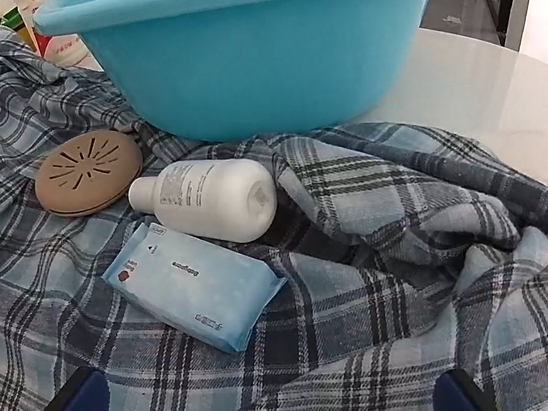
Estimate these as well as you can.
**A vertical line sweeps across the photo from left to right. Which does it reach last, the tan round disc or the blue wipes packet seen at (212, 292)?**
The blue wipes packet

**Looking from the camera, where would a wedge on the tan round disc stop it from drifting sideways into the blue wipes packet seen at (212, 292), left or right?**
Right

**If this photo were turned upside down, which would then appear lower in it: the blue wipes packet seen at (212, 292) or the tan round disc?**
The tan round disc

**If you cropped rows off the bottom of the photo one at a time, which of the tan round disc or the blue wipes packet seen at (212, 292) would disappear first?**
The blue wipes packet

